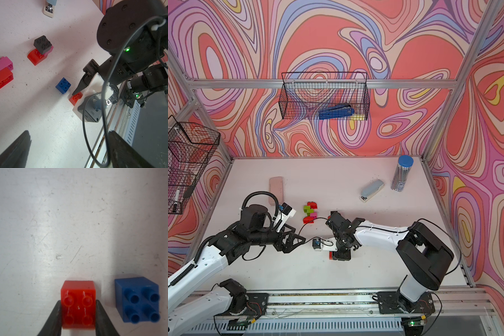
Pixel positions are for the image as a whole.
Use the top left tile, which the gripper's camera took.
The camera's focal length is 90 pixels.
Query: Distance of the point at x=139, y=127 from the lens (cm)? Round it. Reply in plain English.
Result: The estimated depth of the point at x=139, y=127 from the camera is 42 centimeters.
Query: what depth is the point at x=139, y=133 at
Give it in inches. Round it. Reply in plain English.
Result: From the viewpoint of this photo, the point at x=139, y=133 is 16 inches away.
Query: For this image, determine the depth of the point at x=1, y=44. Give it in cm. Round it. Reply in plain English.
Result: The range from the camera to the point at x=1, y=44 is 21 centimeters.
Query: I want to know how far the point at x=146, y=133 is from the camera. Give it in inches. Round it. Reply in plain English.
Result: Seen from the camera, the point at x=146, y=133 lies at a depth of 17 inches.
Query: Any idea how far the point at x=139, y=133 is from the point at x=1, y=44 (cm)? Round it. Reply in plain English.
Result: From the point at x=139, y=133 to the point at x=1, y=44 it is 55 centimeters.
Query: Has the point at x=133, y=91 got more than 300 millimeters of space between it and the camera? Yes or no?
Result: yes
